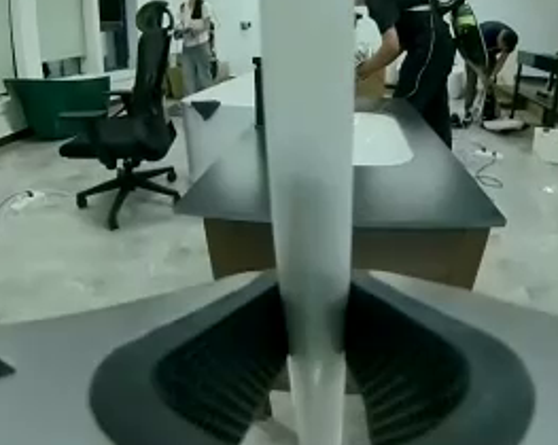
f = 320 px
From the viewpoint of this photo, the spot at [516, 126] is 268.9 cm away.
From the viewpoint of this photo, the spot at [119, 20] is 363.8 cm away.
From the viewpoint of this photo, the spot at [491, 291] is 122.6 cm away.
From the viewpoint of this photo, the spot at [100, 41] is 341.1 cm away.
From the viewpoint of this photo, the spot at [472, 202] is 45.5 cm away.
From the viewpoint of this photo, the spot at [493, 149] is 238.1 cm away.
